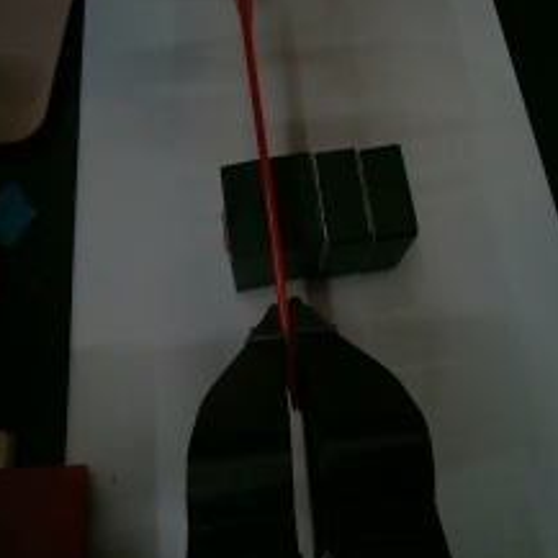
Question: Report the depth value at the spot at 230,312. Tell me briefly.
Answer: Roughly 0.206 m from the viewpoint.

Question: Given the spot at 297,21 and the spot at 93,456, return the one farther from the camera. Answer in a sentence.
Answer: The spot at 297,21 is farther.

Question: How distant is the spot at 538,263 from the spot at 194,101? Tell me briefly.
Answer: roughly 0.208 m

